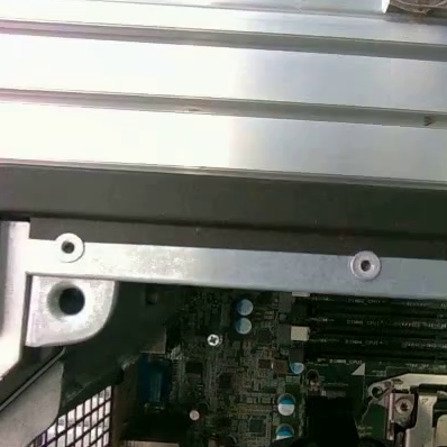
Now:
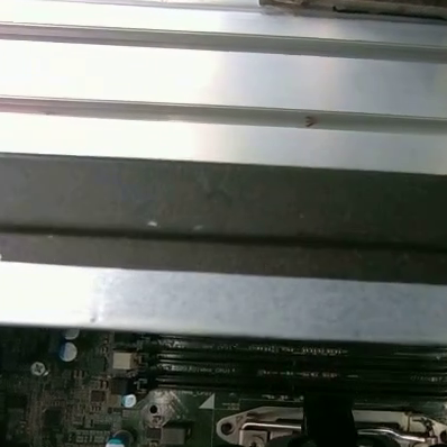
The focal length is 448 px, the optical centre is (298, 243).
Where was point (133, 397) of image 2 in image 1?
[301, 364]
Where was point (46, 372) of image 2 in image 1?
[219, 343]
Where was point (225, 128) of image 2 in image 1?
[355, 127]
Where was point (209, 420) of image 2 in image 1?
[361, 385]
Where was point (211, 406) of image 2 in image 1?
[362, 372]
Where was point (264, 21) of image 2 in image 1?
[389, 28]
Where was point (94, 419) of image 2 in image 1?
[262, 383]
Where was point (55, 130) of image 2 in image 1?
[202, 127]
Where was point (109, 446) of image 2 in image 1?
[281, 406]
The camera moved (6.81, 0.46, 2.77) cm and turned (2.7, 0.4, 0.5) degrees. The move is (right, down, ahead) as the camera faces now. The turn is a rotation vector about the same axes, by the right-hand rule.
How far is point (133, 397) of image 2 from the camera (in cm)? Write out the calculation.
Same point in image 1: (301, 364)
Lens distortion: small
Corrected for the turn = (301, 364) rotated by (-2.7, -0.4, -0.5) degrees = (299, 387)
Disparity in x = 299 − 133 = 166 px
Pixels from centre = 299 − 298 = 1 px
Depth = (focal length × move right − pixels from centre × move ahead) ÷ disparity = (448 × 6.81 − 1 × 2.77) ÷ 166 = (3050.88 − 2.77) ÷ 166 = 3048.11 ÷ 166 = 18.4 cm
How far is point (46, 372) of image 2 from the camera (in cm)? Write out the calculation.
Same point in image 1: (219, 343)
Lens distortion: small
Corrected for the turn = (219, 343) rotated by (-2.7, -0.4, -0.5) degrees = (216, 366)
Disparity in x = 216 − 46 = 170 px
Pixels from centre = 216 − 298 = -82 px
Depth = (focal length × move right − pixels from centre × move ahead) ÷ disparity = (448 × 6.81 − (-82) × 2.77) ÷ 170 = (3050.88 − (-227.14)) ÷ 170 = 3278.02 ÷ 170 = 19.3 cm
